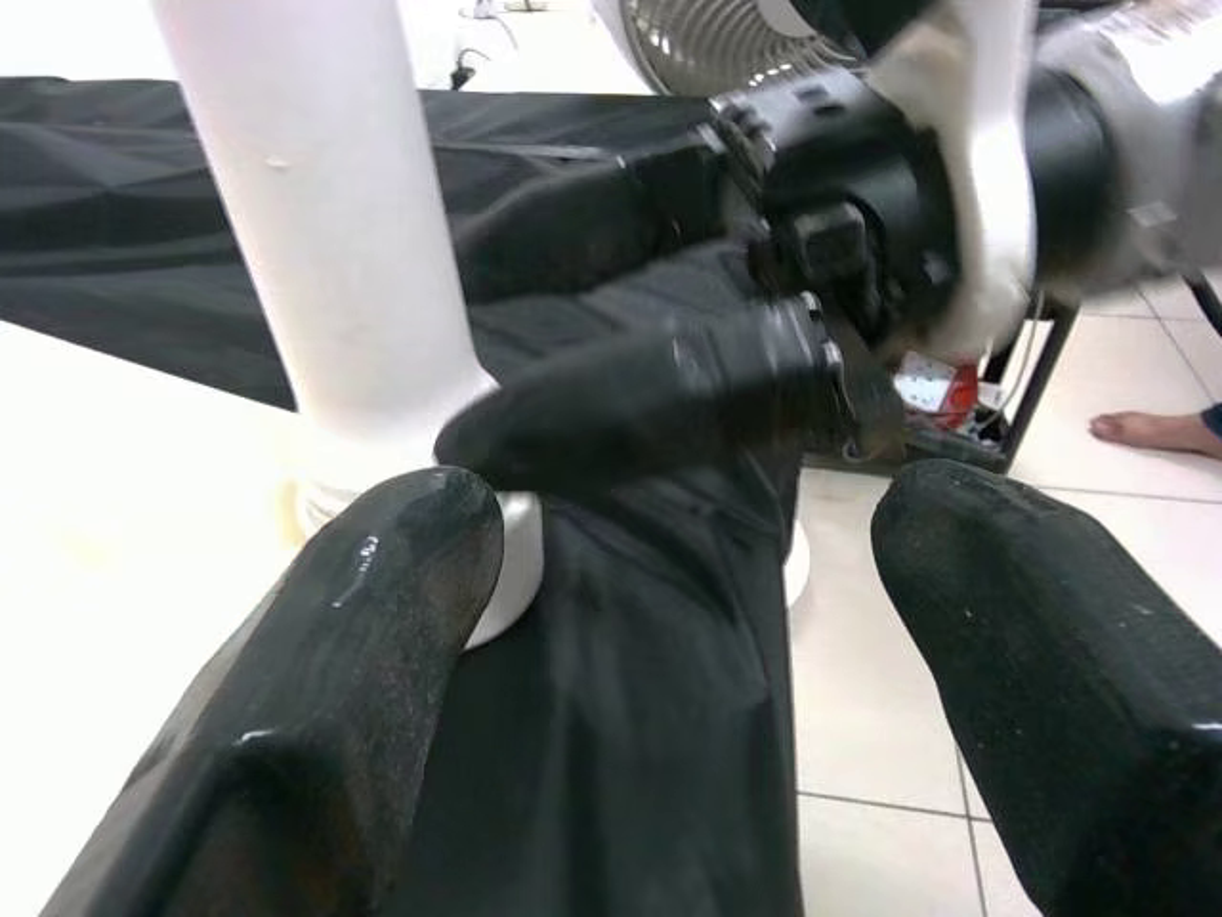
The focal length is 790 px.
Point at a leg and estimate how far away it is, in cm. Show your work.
Location: (327, 230)
Endpoints: (249, 264), (445, 208)
Span in the image = √((445 − 249)² + (264 − 208)²) = 204 px
Real span ≈ 3.7 cm
Depth = focal length × real span ÷ span in the image = 790 × 3.7 ÷ 204 = 14.3 cm
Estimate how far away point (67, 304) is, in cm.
28.9
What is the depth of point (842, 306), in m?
0.149
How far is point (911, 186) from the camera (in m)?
0.142
